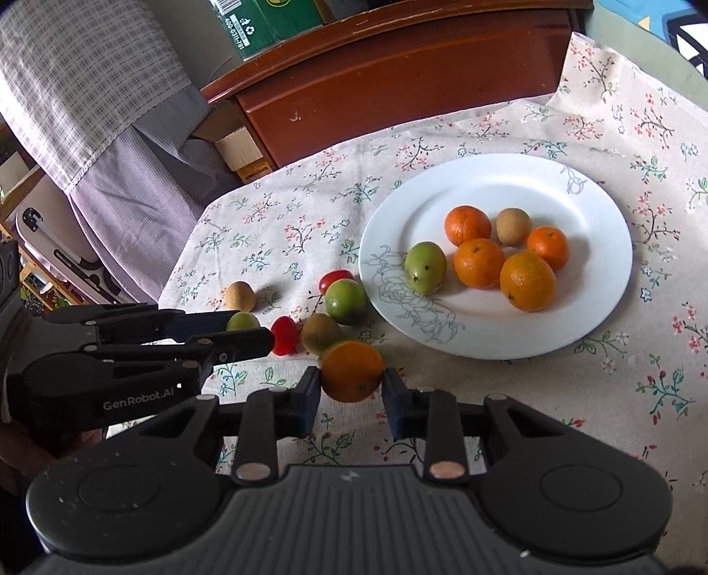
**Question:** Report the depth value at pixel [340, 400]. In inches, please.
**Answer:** Approximately 5.6in.

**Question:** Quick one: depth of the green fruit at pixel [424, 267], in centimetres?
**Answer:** Approximately 20.3cm.

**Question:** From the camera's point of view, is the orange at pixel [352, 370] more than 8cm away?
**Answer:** Yes.

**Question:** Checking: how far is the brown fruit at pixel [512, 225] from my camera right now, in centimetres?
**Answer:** Approximately 19.9cm.

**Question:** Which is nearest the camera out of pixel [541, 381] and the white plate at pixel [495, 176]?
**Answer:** Pixel [541, 381].

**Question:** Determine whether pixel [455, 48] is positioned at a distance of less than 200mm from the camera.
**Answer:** No.

